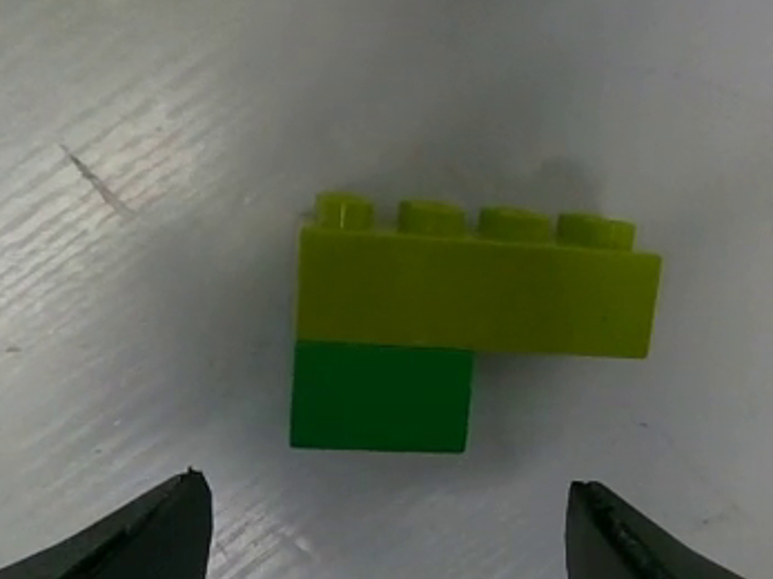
Input: If the left half of the photo were blacked out, could you still see the longer yellow-green brick near x=520, y=286?
Output: yes
Input: If crop_x is updated from the longer yellow-green brick near x=520, y=286's center x to the dark green brick near x=402, y=399's center x, does the crop move toward the left or right?
Output: left
